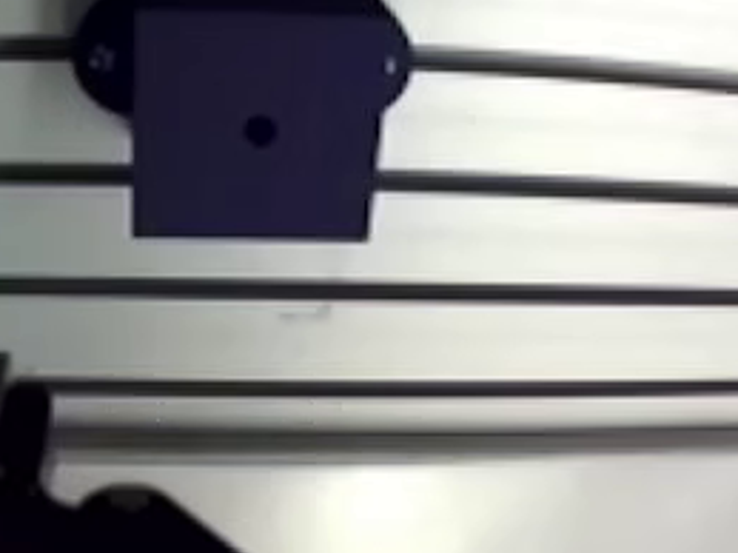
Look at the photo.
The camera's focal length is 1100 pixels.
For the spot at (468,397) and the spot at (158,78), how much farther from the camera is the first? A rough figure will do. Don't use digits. eighteen centimetres
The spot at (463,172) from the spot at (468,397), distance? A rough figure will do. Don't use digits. eleven centimetres
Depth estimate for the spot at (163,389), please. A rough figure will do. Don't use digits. forty-six centimetres
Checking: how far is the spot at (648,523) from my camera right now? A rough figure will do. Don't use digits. fifty-three centimetres
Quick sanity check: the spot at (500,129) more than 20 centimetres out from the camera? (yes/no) yes
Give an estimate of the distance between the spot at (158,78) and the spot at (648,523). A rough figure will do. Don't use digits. thirty-six centimetres
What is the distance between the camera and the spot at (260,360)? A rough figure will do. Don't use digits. forty-five centimetres
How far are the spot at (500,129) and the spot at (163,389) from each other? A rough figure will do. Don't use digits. eighteen centimetres
